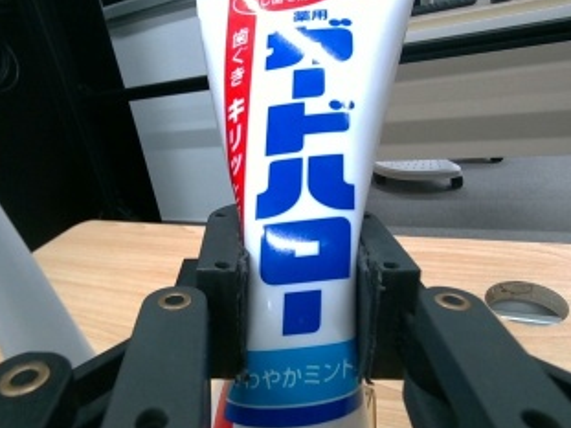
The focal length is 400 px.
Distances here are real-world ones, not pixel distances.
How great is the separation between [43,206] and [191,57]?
0.737m

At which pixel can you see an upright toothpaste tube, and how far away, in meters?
(298, 204), 0.084 meters

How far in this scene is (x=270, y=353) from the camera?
3.11 inches

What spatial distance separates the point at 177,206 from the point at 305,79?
1679mm

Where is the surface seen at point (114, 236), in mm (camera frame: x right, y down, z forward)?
(-226, 29, 512)

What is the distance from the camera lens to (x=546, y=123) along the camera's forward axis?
1.146 m

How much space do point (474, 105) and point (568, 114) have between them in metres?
0.226

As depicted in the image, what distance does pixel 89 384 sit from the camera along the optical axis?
61 mm

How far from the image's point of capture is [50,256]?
48.6 cm

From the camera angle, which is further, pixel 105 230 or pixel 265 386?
pixel 105 230

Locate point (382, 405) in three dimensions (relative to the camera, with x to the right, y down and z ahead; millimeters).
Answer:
(57, 113, 240)

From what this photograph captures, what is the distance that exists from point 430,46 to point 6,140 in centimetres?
124.6

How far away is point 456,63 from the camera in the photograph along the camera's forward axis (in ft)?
3.750

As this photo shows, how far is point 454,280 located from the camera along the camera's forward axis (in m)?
0.332

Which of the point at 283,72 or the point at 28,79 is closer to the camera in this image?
the point at 283,72

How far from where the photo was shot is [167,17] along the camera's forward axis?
135.6 centimetres

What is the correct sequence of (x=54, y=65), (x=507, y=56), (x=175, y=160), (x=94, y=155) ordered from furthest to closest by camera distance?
1. (x=175, y=160)
2. (x=94, y=155)
3. (x=54, y=65)
4. (x=507, y=56)

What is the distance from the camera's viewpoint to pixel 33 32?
118.7 centimetres
